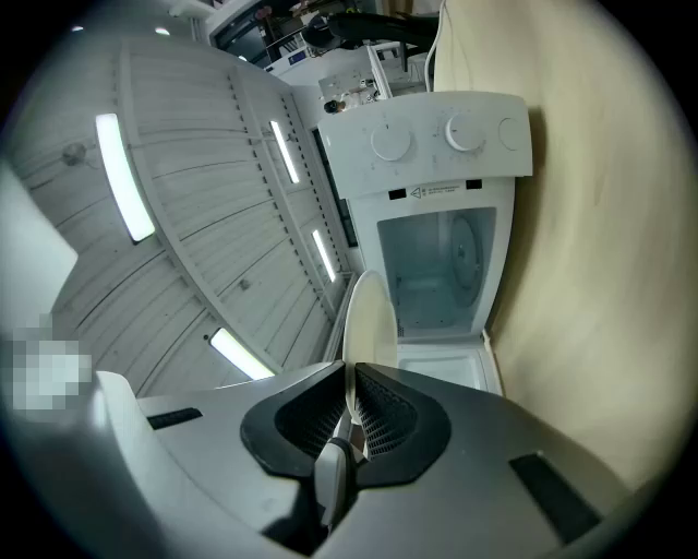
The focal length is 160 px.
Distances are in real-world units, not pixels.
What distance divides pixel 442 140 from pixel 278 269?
111.53 inches

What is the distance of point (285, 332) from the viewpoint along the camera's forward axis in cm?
257.2

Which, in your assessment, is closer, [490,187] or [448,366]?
[490,187]

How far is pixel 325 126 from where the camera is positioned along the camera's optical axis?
134 mm

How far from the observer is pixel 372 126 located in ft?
0.425

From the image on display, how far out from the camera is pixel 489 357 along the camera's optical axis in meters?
0.262

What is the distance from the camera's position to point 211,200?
1568 millimetres

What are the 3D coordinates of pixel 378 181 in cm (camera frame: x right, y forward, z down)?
(3.2, 16.6, -10.8)

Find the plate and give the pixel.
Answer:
[369,317]

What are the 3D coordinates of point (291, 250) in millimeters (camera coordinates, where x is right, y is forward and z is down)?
(-1112, 3025, -543)

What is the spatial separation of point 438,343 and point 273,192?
324.6cm

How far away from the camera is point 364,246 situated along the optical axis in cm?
24.7

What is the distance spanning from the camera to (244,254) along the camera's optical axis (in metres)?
2.037

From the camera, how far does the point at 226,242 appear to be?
5.847 feet

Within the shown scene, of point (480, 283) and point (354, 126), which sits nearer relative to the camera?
point (354, 126)

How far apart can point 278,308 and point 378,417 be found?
2.739 m

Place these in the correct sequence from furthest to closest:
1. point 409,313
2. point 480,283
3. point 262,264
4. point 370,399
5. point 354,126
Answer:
point 262,264 → point 409,313 → point 480,283 → point 354,126 → point 370,399

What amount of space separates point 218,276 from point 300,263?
1.707 metres
